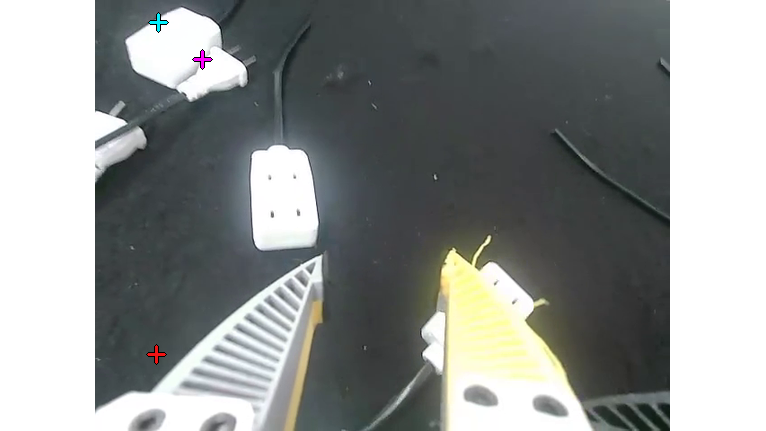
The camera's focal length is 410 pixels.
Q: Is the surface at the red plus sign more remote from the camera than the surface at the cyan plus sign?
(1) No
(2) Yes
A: (1)
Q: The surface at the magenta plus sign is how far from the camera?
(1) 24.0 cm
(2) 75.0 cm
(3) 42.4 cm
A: (1)
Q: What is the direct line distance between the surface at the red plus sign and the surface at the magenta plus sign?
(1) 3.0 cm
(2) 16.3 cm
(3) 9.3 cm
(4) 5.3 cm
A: (2)
